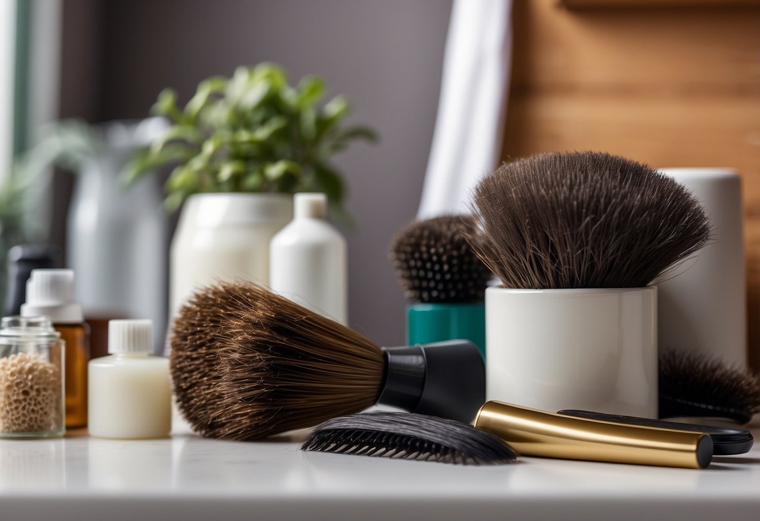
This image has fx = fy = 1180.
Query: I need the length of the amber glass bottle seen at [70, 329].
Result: 7.9 cm
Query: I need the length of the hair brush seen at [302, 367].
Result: 14.1 cm
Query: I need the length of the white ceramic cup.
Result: 7.4 cm
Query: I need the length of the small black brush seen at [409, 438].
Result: 8.3 cm
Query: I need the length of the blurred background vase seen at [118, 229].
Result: 18.7 cm
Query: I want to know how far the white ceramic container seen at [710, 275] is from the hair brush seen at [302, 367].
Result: 22.2 cm
